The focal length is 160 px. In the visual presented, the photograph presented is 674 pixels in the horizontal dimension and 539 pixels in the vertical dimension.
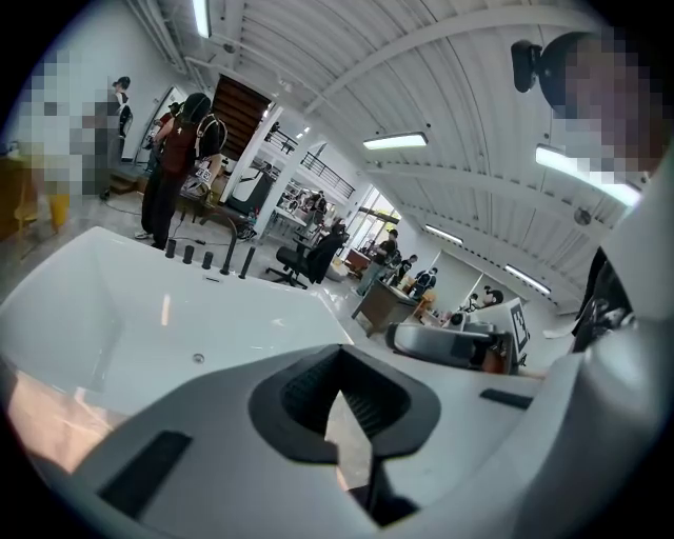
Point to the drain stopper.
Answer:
(197, 359)

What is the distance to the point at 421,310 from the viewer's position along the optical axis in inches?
175.91

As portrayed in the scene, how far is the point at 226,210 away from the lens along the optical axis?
8.614 ft

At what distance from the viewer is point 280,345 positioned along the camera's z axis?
0.882m

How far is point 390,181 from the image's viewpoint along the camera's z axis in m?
3.486

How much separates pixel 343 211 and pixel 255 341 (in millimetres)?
4288

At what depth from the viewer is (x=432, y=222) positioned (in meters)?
3.773

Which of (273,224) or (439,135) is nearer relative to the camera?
(439,135)

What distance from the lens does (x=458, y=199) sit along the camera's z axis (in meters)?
2.443

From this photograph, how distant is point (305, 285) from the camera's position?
2327 mm

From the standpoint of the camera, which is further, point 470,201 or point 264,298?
point 470,201

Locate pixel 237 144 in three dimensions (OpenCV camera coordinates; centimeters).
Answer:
(-228.7, -291.0, 276.0)

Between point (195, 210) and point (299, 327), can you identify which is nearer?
point (299, 327)

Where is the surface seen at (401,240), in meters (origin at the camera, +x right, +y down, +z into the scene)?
(1.919, -0.875, 4.447)

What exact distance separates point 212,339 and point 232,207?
3.142m

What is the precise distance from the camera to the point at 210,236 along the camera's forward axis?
2.004 m

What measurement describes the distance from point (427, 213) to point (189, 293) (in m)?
4.706

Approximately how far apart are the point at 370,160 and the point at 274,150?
8.015ft
